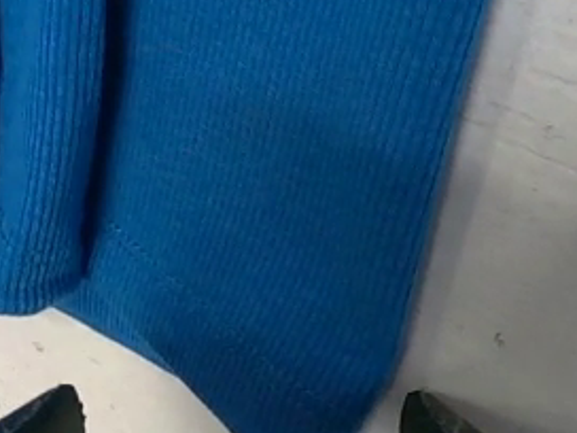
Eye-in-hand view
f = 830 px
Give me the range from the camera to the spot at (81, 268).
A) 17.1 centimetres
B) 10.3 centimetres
A
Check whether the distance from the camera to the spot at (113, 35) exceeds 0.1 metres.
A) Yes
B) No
A
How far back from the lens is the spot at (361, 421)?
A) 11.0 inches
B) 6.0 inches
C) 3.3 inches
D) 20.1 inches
B
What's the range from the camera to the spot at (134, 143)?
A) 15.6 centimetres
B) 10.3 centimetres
A
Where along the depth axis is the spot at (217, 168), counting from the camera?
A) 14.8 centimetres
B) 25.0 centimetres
A
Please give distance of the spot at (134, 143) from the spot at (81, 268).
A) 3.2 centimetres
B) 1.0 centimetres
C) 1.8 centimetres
A
